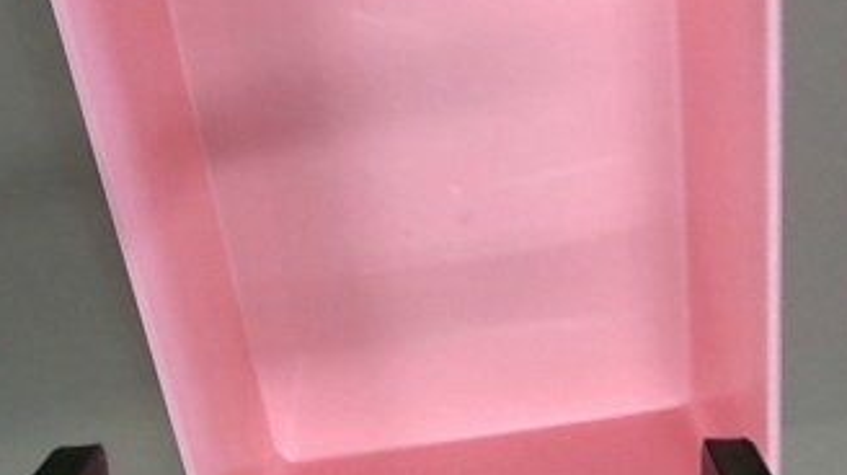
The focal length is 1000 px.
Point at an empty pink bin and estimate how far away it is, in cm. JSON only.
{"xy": [445, 197], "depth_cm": 46.8}
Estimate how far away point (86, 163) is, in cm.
44.9
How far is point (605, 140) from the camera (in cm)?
46.4
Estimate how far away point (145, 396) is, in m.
0.50
